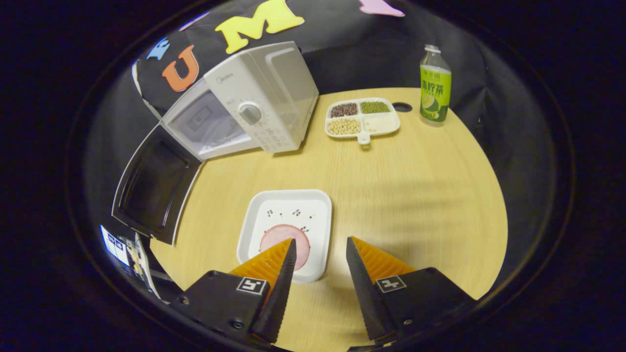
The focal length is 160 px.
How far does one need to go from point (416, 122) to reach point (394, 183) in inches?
7.20

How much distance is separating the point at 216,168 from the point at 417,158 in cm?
51.3

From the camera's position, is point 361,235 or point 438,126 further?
point 438,126

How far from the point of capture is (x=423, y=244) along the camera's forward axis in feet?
0.482

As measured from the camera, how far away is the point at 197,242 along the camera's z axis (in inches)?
10.64

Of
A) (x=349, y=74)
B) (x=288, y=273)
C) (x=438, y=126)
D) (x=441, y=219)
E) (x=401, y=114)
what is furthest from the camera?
(x=349, y=74)

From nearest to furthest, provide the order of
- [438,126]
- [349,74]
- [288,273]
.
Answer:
[288,273], [438,126], [349,74]

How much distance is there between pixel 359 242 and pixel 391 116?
0.296 m

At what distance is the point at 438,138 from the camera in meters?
0.221

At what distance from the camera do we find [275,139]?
11.07 inches

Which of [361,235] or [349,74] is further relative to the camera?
[349,74]

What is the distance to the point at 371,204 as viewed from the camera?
0.207m

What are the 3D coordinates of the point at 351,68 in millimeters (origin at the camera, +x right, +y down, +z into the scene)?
(136, -483, 434)

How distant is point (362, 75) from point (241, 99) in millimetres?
505

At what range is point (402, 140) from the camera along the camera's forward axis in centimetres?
25.1

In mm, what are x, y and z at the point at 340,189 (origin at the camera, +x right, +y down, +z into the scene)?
(39, 17, 239)

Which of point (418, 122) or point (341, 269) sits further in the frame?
point (418, 122)

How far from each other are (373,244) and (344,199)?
0.087 meters

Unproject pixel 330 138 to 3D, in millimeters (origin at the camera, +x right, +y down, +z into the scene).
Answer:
(32, -101, 318)

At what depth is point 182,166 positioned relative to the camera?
1.198 feet

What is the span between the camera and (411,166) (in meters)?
0.216

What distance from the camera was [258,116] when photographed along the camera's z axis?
226mm

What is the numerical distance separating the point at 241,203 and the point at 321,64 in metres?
0.602
